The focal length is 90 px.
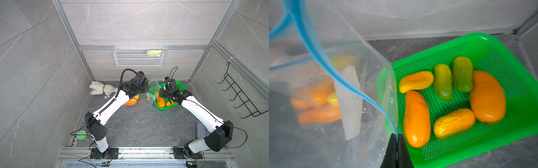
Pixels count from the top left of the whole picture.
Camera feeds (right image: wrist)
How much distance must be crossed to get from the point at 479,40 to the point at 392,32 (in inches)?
13.25

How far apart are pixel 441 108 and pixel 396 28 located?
0.367 m

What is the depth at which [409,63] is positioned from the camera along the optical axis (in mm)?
295

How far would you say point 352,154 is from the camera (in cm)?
31.7

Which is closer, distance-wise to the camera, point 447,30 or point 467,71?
point 467,71

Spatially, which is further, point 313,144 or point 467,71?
point 313,144

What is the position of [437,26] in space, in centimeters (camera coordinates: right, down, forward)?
(16.8, -23.5, 40.6)

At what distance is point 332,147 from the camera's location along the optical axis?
1.076 feet

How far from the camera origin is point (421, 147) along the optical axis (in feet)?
0.864

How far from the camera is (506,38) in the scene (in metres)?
0.368

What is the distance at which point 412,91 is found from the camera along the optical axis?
0.313 meters

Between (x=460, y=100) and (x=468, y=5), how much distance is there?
0.315 metres

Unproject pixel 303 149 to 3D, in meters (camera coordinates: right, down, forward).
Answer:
(-0.339, 0.217, 0.336)

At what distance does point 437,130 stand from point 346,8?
0.514m

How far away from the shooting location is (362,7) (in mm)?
359

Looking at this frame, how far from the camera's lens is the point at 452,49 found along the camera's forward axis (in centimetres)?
29.2

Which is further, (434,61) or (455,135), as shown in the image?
(434,61)
